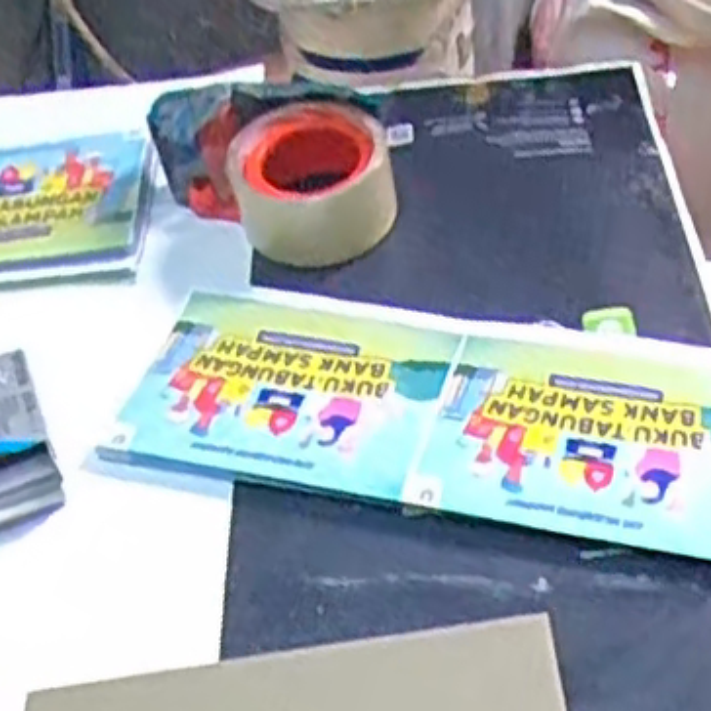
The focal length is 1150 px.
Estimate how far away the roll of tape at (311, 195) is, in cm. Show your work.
Edges: (228, 182), (394, 182)
Actual span: about 9.1 cm
Span in pixels = 394 - 228 = 166 px
Distance = focal length * actual span / span in pixels = 1150 * 9.1 / 166 = 63.0 cm
